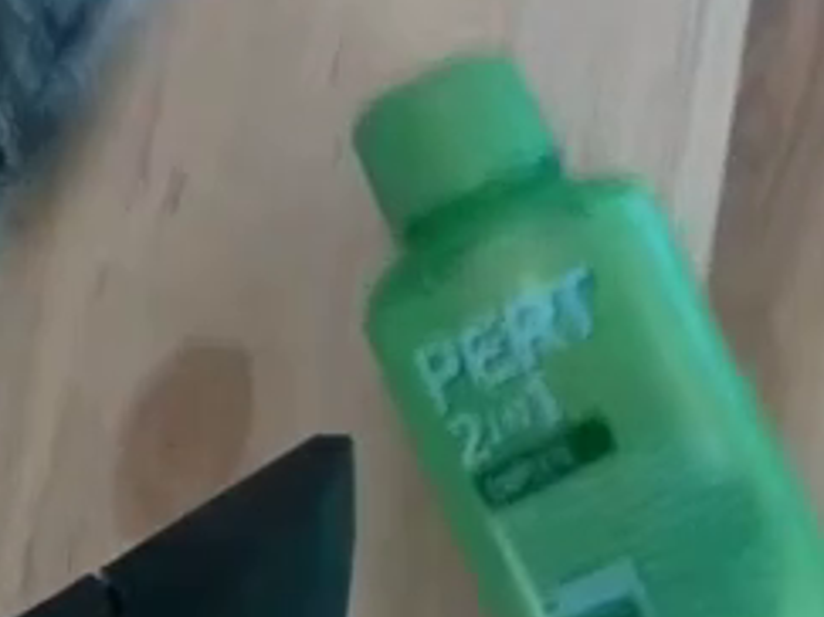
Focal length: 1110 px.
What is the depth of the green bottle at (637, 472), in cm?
12.1
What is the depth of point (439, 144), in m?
0.126
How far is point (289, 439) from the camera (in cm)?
14.4
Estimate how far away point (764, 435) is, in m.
0.122
